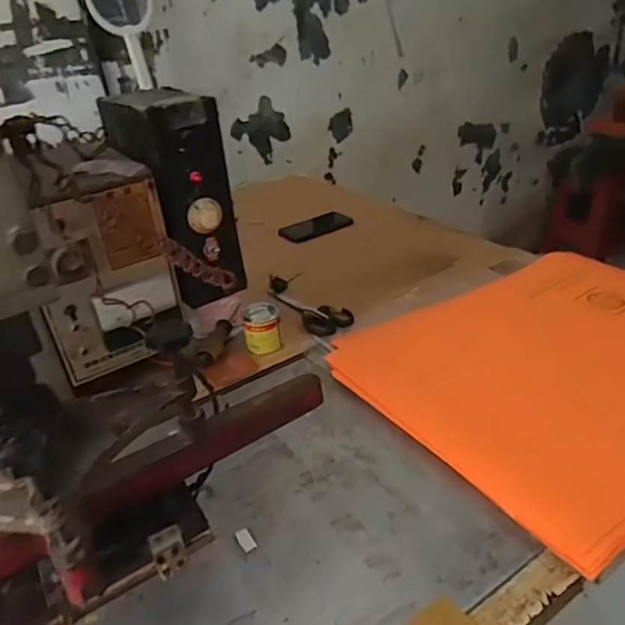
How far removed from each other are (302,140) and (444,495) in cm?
169.0

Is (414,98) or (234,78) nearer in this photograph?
(234,78)

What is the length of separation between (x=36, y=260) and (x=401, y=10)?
210.8 centimetres

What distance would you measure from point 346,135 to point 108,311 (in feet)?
5.545

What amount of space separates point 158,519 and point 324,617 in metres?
0.164

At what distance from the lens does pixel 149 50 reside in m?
1.590

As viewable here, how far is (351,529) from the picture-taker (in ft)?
1.768

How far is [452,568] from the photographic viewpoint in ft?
1.624

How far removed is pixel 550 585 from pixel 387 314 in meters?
0.469

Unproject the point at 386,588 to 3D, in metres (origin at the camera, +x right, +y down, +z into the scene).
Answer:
(0.066, 0.244, 0.484)

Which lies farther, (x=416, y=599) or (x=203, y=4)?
(x=203, y=4)

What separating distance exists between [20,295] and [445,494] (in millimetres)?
438

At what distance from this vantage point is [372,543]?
0.524 m

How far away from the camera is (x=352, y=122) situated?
2.136m

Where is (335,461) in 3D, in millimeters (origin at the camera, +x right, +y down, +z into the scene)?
(26, 169, 618)

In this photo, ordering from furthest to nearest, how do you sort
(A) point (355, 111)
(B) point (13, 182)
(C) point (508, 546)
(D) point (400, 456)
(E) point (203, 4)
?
(A) point (355, 111)
(E) point (203, 4)
(D) point (400, 456)
(C) point (508, 546)
(B) point (13, 182)

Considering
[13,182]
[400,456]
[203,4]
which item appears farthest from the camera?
[203,4]

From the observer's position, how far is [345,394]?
0.716 meters

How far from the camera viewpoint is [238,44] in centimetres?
178.8

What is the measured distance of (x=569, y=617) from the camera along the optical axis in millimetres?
1339

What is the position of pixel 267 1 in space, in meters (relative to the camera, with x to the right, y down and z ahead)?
(-0.147, -1.007, 1.771)

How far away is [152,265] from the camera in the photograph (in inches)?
26.06

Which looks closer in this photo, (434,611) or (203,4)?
(434,611)
